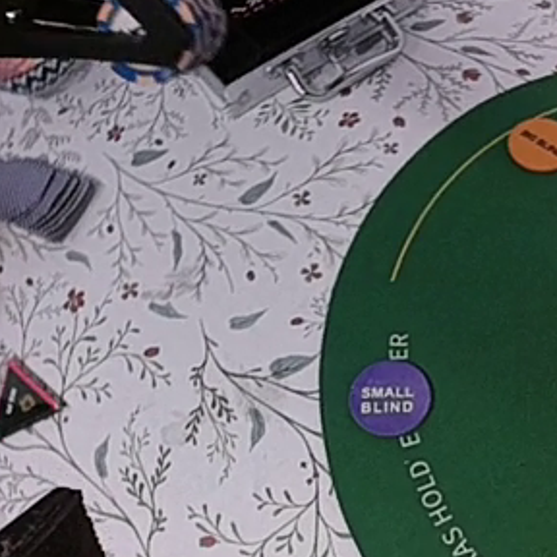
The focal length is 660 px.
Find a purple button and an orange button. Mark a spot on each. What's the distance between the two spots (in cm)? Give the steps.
Purple button: at (389, 399), depth ≈ 36.6 cm
Orange button: at (540, 146), depth ≈ 46.2 cm
Difference across the image ≈ 18.9 cm
Depth difference = 46.2 - 36.6 = 9.6 cm
Distance = sqrt(difference across the image^2 + depth difference^2) = sqrt(18.9^2 + 9.6^2) = 21.2 cm
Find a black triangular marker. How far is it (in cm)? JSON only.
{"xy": [24, 399], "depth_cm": 39.4}
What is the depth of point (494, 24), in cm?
55.4
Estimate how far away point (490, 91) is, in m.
0.506
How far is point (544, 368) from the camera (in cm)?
36.5
